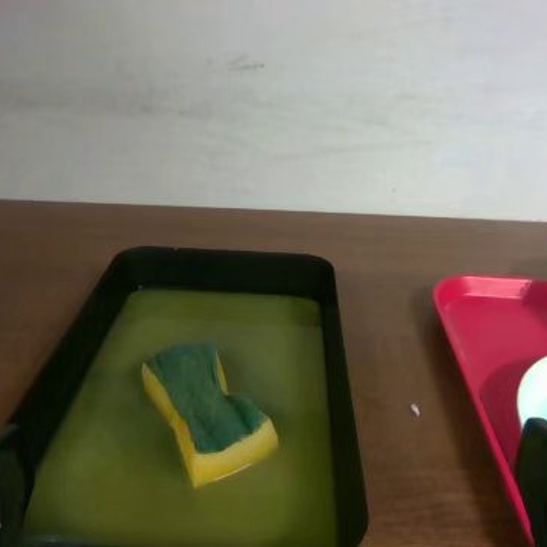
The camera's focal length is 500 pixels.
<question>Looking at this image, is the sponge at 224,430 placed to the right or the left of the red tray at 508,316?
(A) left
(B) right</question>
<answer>(A) left</answer>
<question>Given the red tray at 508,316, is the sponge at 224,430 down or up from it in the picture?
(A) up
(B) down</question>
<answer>(B) down</answer>
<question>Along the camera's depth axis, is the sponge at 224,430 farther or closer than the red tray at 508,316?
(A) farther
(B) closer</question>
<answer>(B) closer</answer>
